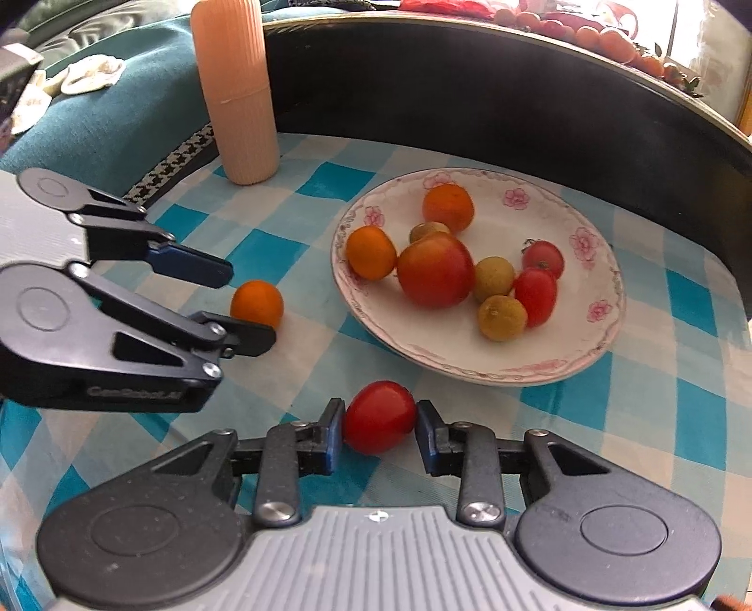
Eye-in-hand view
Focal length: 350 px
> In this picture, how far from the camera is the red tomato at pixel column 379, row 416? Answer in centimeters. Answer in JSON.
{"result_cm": 13.5}
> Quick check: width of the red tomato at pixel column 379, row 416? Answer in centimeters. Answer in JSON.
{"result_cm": 3.3}
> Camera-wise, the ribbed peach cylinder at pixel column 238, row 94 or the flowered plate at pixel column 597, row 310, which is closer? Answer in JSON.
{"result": "flowered plate"}
